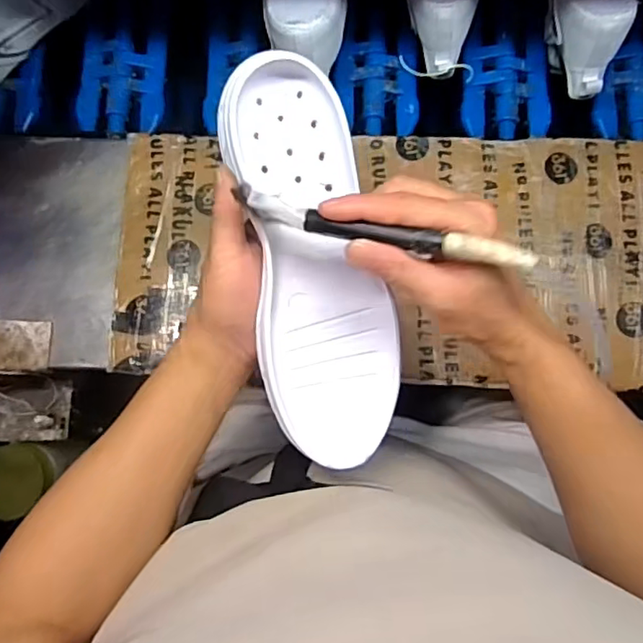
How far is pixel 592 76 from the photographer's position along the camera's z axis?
579 mm

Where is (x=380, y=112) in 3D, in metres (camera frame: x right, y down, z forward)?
(0.064, -0.223, 0.618)

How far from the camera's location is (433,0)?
54.3 cm

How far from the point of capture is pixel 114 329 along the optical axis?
56.1 centimetres

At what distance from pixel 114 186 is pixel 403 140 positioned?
294 millimetres

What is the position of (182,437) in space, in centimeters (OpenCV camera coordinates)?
(-9.6, 8.0, 39.8)

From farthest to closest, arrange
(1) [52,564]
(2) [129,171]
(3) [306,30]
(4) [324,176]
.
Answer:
(2) [129,171]
(3) [306,30]
(4) [324,176]
(1) [52,564]

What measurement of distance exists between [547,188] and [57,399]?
0.545 metres

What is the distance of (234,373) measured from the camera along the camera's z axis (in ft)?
1.341

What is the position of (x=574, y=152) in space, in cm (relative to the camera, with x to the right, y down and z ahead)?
(25.1, -16.8, 57.5)

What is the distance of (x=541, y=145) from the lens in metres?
0.577

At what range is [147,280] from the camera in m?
0.569

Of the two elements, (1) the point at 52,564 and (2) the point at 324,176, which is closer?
(1) the point at 52,564

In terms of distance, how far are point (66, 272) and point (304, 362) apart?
0.991ft

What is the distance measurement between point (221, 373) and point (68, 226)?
0.931ft

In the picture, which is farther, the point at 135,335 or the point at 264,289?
the point at 135,335

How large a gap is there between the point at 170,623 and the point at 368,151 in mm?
459

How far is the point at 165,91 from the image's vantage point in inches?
25.56

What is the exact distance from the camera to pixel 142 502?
38.4 cm

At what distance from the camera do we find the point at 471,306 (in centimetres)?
33.5

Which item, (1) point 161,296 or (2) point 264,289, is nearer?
(2) point 264,289

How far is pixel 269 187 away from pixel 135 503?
230mm

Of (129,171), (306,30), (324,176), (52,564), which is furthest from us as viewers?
(129,171)
